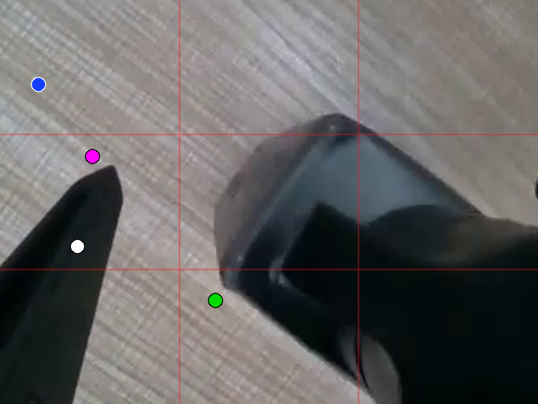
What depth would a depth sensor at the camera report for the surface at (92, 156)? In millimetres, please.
165 millimetres.
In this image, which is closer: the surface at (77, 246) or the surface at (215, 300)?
The surface at (77, 246).
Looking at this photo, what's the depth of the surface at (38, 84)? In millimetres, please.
161 millimetres.
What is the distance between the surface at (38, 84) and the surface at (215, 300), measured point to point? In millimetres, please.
85 millimetres.
